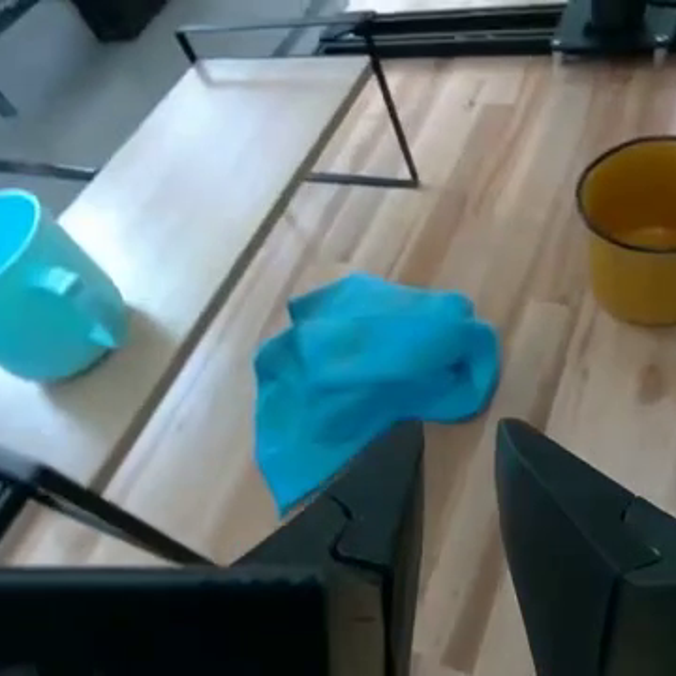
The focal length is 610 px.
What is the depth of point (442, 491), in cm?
43.9
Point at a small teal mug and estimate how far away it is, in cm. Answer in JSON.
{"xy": [6, 284], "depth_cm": 30.9}
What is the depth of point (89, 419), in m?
0.355
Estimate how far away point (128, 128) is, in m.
2.686
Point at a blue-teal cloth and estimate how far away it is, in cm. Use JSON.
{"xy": [382, 357], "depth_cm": 45.3}
